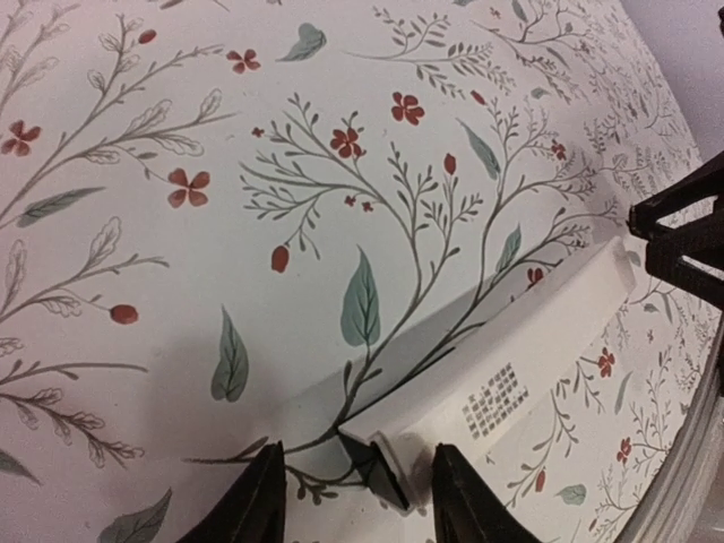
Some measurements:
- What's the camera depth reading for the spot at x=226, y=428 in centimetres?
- 9.9 cm
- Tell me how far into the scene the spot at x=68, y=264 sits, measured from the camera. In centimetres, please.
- 8.8 cm
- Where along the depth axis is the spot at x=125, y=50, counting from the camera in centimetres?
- 10.5 cm
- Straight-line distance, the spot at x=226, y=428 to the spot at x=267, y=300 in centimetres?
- 4.0 cm
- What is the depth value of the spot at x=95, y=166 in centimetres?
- 9.6 cm
